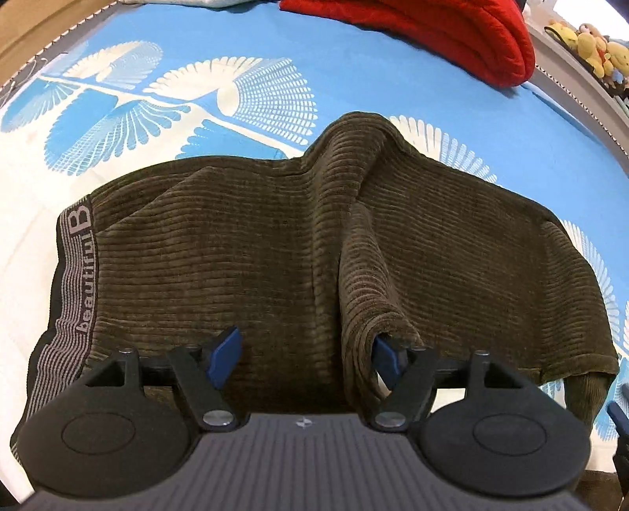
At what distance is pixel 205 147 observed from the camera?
0.291m

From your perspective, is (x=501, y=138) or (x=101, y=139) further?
(x=501, y=138)

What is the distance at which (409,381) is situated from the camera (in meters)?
0.078

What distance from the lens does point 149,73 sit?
13.44 inches

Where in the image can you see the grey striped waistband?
[74, 298]

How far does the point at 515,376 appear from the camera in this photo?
0.071 meters

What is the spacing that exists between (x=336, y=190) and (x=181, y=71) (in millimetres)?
361

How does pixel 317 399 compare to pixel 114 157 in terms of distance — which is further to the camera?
pixel 114 157

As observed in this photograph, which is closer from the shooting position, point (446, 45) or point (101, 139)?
point (101, 139)

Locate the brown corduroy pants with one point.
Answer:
(274, 251)

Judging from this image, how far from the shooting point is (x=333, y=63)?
385 millimetres

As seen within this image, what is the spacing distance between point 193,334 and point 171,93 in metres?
0.344

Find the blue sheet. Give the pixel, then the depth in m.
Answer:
(354, 79), 0.372 m

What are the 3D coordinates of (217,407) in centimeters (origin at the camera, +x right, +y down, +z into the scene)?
(-2.3, 3.6, 6.5)

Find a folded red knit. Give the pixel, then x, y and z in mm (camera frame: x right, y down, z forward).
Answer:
[451, 35], at (284, -455, 392)

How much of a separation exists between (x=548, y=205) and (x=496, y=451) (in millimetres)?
463

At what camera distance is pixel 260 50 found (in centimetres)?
38.3

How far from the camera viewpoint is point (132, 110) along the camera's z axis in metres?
0.305

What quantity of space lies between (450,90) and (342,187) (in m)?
0.402

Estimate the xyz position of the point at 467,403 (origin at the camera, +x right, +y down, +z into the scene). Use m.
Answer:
(0.041, 0.036, 0.061)

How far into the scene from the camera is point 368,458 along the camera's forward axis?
48 mm
